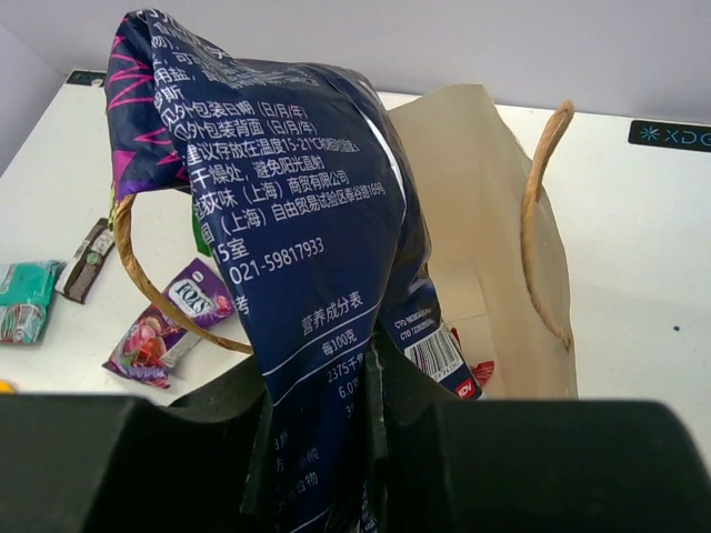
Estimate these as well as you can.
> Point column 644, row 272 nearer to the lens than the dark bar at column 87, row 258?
Yes.
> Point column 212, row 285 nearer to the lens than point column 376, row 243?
No.
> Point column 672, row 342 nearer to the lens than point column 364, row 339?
No.
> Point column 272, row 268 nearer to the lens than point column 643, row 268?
Yes.
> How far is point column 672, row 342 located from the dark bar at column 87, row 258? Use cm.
73.5 cm.
